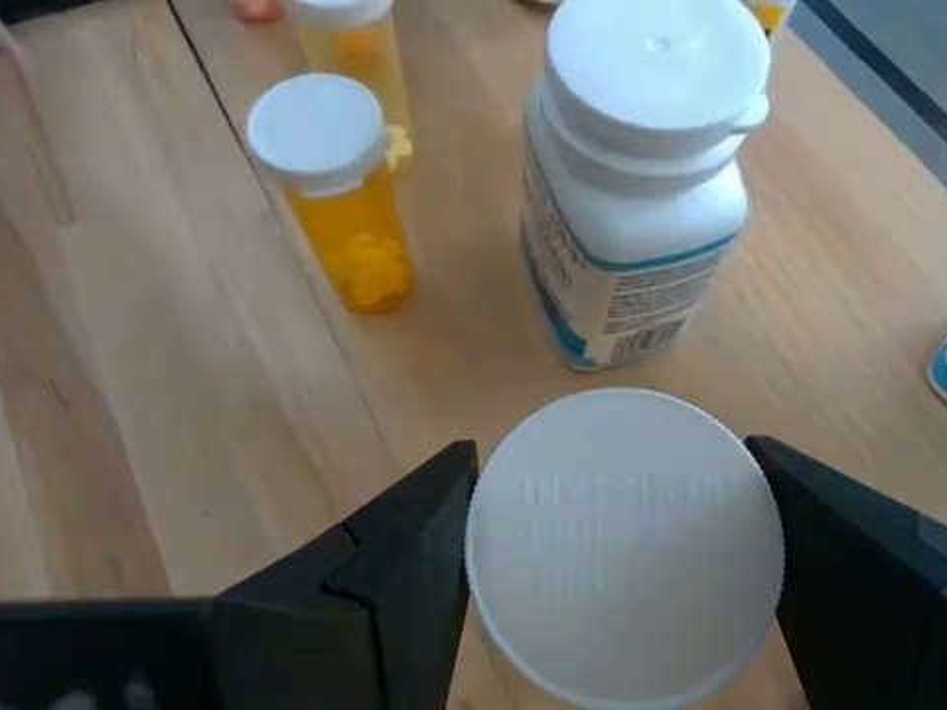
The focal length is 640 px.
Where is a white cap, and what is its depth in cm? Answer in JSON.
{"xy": [626, 549], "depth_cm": 8.6}
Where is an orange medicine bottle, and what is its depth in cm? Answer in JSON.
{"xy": [344, 28], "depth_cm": 19.4}
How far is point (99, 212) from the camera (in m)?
0.348
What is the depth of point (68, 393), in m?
0.304
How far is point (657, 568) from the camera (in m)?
0.085
